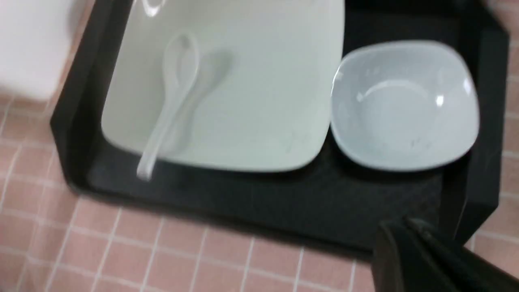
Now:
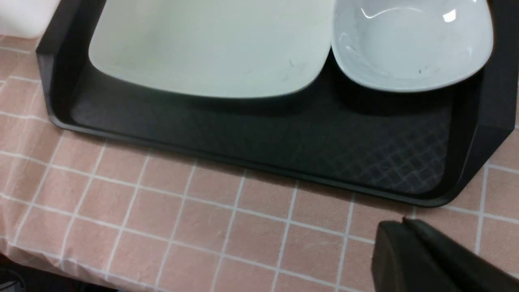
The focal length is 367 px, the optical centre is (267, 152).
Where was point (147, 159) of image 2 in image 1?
[162, 222]
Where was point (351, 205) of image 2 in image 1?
[353, 267]
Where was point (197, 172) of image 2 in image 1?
[209, 234]
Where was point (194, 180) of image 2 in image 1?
[207, 242]
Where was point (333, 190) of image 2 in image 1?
[335, 254]
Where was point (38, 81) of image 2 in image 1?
[52, 148]
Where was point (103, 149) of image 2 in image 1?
[119, 213]
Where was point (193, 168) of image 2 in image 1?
[205, 231]
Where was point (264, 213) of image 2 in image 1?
[273, 275]
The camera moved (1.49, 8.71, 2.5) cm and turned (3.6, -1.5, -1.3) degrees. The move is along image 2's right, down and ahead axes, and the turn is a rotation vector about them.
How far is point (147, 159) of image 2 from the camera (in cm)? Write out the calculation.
Match in image 1: (162, 222)
Lens distortion: small
Corrected for the turn = (162, 222) rotated by (-3.6, 1.5, 1.3) degrees = (169, 243)
Shift in y = 243 - 159 = 84 px
Pixels from centre = 243 - 152 = 91 px
Depth = (focal length × move down - pixels from centre × move ahead) / shift = (367 × 8.71 - 91 × 2.5) / 84 = (3196.57 - 227.5) / 84 = 2969.07 / 84 = 35.3 cm
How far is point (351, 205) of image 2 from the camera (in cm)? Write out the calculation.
Match in image 1: (353, 267)
Lens distortion: small
Corrected for the turn = (353, 267) rotated by (-3.6, 1.5, 1.3) degrees = (362, 296)
Shift in y = 296 - 205 = 91 px
Pixels from centre = 296 - 152 = 144 px
Depth = (focal length × move down - pixels from centre × move ahead) / shift = (367 × 8.71 - 144 × 2.5) / 91 = (3196.57 - 360) / 91 = 2836.57 / 91 = 31.2 cm
